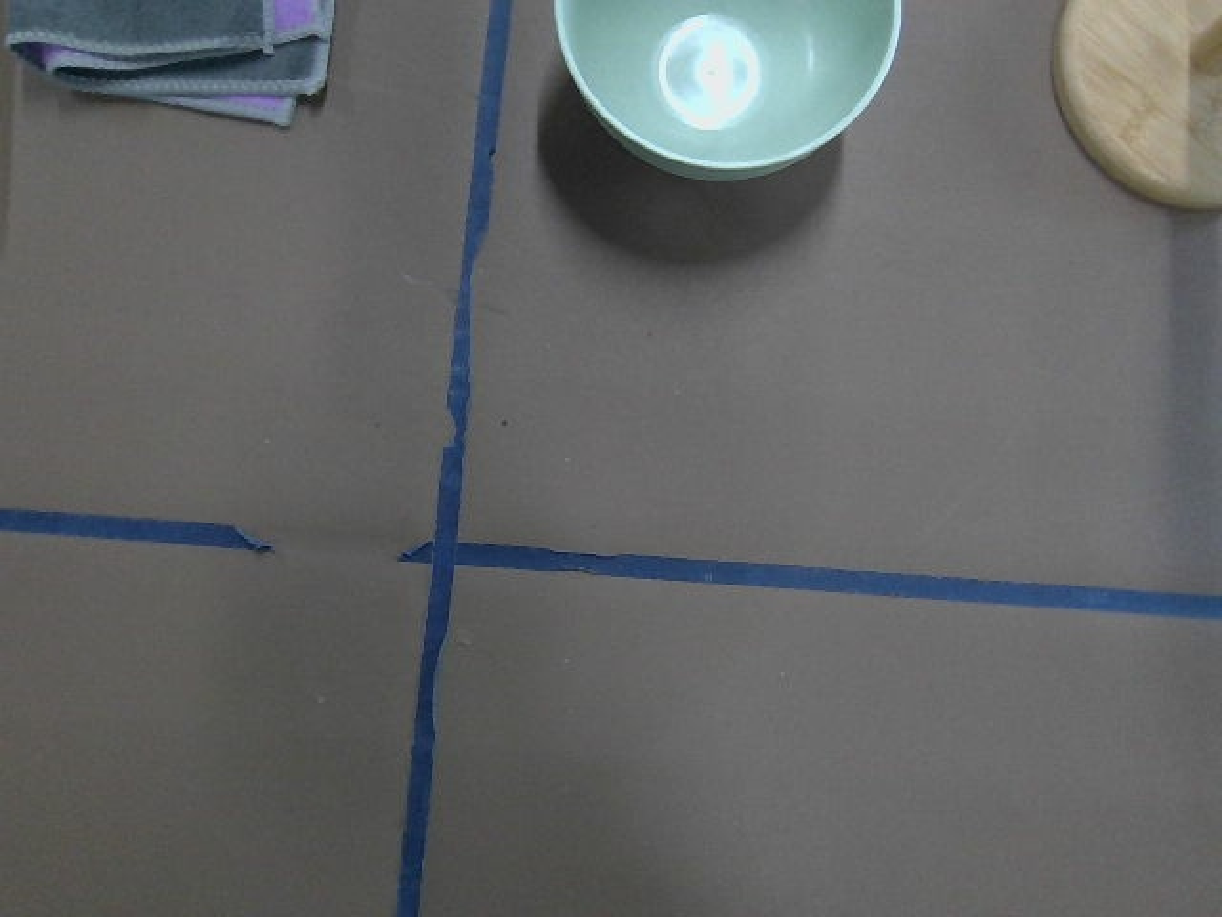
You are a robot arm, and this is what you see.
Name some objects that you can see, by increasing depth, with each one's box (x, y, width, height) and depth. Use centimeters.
1. gray cloth: [6, 0, 328, 124]; 38.5 cm
2. light green bowl: [556, 0, 345, 180]; 38.7 cm
3. round wooden lid: [1054, 0, 168, 208]; 38.7 cm

